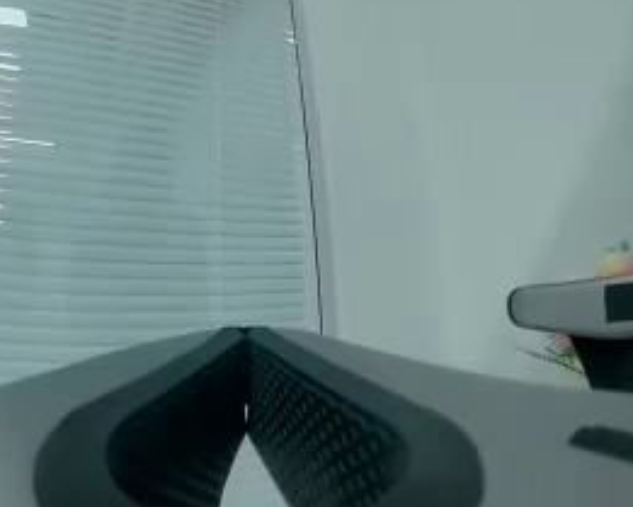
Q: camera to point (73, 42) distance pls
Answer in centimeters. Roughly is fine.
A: 42
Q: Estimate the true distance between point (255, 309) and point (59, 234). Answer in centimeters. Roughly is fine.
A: 30
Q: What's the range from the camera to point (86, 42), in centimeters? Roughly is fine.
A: 43
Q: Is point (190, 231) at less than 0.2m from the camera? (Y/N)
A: N
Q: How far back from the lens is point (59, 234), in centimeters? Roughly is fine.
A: 41
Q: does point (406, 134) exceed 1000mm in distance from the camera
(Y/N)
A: N
